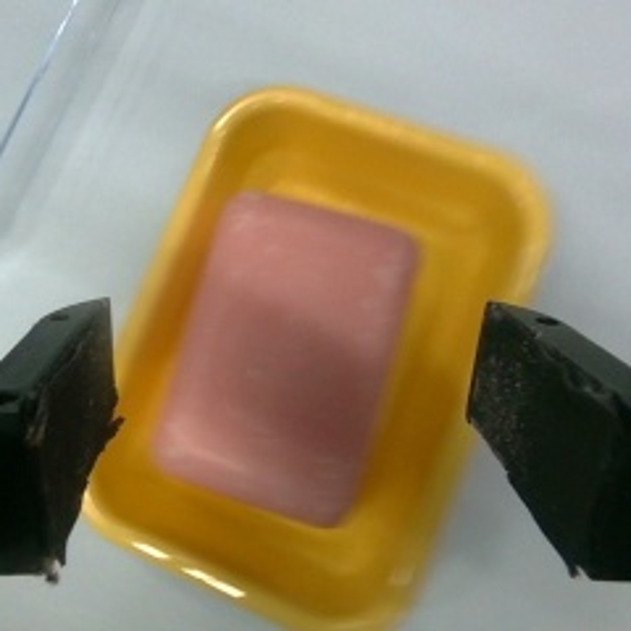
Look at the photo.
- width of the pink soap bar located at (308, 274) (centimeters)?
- 5 centimeters
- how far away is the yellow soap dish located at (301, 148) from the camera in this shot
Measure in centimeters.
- 17 centimeters
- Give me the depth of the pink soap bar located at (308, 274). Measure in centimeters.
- 14 centimeters
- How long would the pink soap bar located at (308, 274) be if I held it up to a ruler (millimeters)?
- 74 millimeters
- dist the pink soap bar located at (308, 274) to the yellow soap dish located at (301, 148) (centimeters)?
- 4 centimeters
